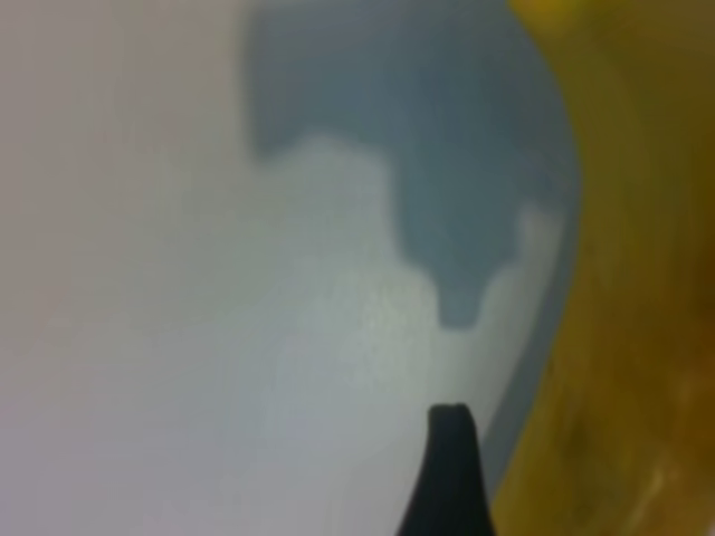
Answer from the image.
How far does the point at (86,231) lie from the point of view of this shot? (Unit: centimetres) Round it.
18 centimetres

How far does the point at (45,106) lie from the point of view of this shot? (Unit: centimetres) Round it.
17 centimetres

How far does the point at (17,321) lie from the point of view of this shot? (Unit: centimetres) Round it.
19 centimetres

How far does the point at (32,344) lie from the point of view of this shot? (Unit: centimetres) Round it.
19 centimetres

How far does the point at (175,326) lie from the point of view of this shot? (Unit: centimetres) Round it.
19 centimetres

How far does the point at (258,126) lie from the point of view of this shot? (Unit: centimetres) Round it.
17 centimetres

